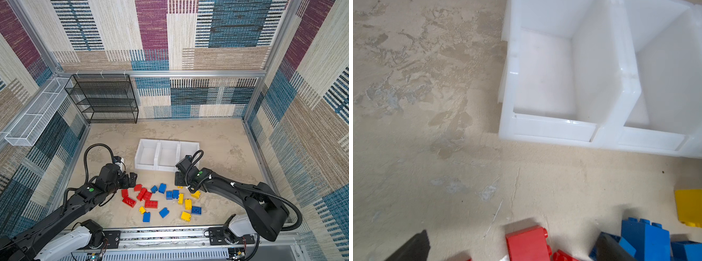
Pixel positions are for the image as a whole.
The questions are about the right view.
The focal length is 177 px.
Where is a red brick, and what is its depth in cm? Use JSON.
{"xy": [527, 248], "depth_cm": 17.5}
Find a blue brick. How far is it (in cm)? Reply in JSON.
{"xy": [645, 243], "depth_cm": 18.6}
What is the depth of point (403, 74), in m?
0.210
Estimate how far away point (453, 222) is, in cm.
18.1
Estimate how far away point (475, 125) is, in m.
0.211
